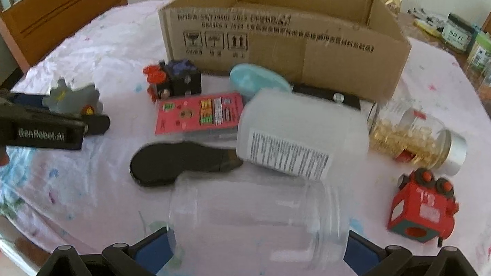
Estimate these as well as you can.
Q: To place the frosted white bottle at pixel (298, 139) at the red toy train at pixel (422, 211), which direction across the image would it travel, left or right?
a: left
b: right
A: b
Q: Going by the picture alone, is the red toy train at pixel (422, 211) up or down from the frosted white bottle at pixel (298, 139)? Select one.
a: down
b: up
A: a
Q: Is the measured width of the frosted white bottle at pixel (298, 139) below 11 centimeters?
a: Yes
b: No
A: a
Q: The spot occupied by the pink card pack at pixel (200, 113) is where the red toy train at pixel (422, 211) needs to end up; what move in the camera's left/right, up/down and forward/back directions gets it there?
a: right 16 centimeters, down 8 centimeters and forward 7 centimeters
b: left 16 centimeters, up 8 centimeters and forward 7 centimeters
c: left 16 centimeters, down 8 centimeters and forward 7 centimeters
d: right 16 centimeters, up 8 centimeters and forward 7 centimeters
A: b
